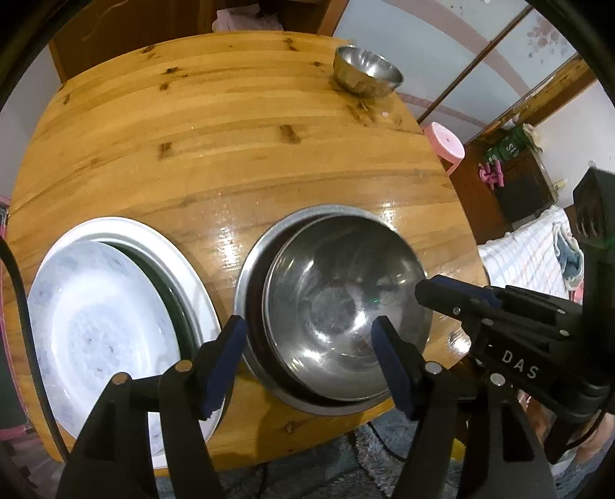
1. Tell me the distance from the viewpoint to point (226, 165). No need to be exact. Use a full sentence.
The depth of point (226, 165) is 8 in.
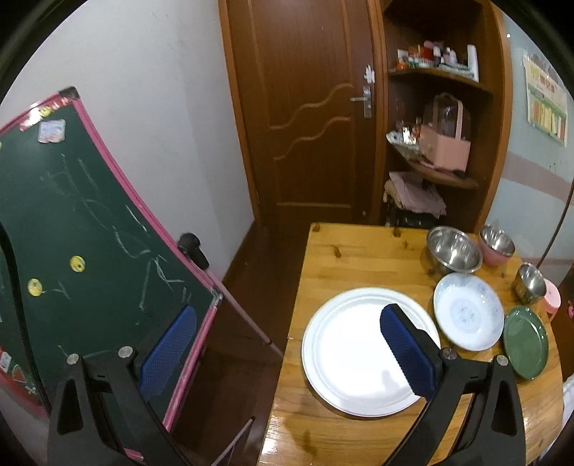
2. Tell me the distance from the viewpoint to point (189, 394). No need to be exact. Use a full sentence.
The depth of point (189, 394) is 31 in.
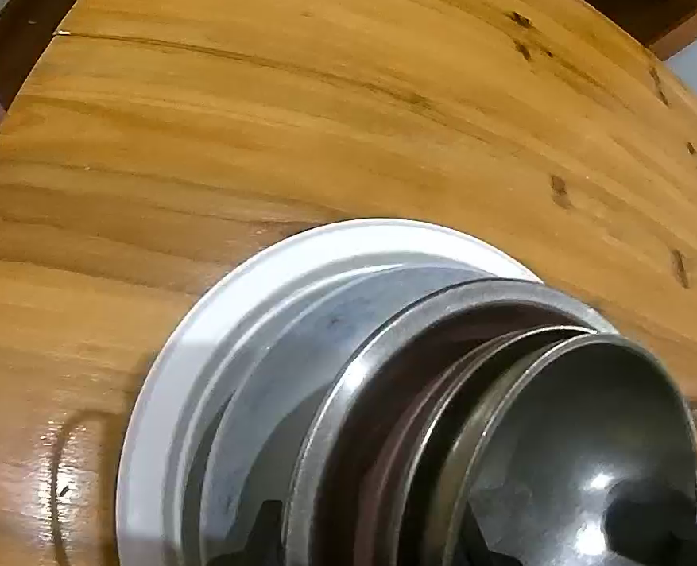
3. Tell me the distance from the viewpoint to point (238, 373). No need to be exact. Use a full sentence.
The depth of point (238, 373) is 6 in.
